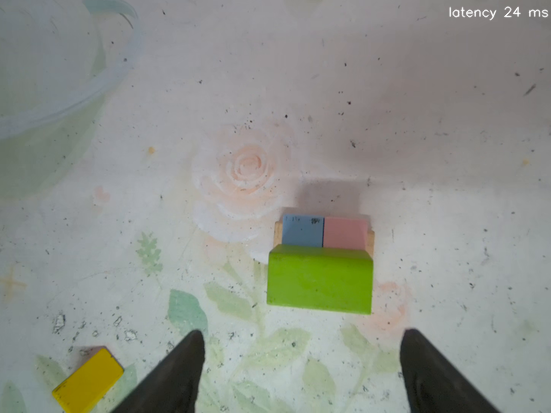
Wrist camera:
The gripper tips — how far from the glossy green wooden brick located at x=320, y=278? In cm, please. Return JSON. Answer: {"result_cm": 5.5}
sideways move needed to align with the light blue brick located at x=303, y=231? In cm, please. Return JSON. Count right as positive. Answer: {"right_cm": 0.2}
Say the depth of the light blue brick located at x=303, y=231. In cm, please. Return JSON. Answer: {"result_cm": 17.7}
